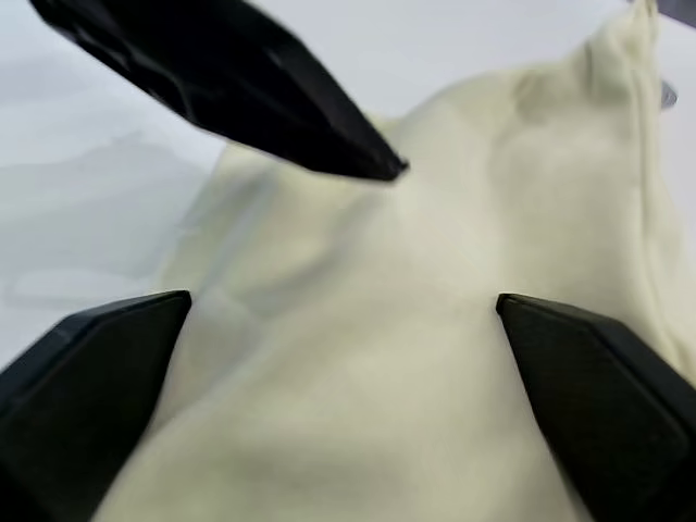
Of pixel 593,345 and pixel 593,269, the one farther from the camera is pixel 593,269.
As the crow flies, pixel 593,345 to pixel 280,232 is 8 cm.
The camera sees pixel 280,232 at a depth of 10 cm.
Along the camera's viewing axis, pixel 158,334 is 8 cm out.
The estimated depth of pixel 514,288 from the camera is 10 cm.
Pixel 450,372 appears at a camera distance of 8 cm.
